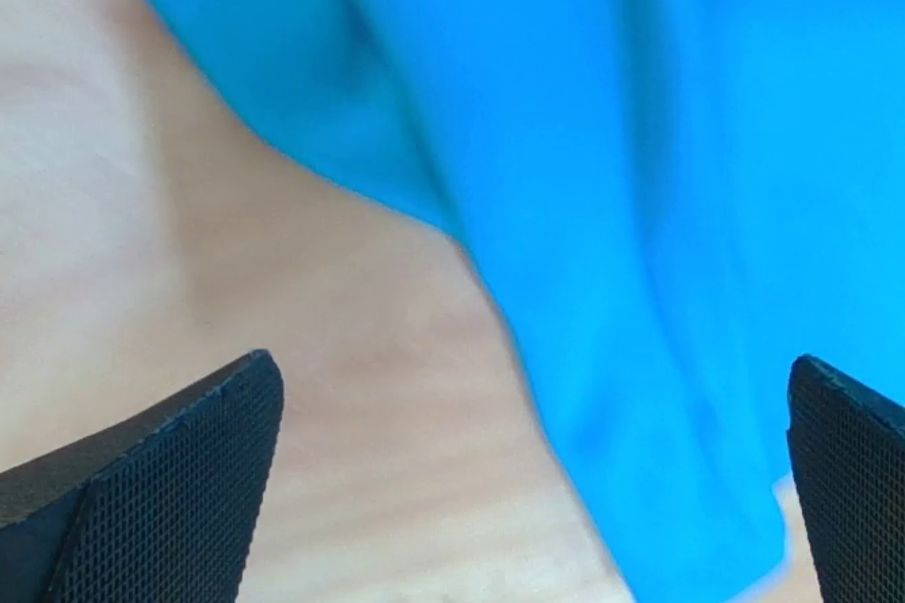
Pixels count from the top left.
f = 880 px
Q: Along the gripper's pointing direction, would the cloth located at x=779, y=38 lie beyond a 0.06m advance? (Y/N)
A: Y
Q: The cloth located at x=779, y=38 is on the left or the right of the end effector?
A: right
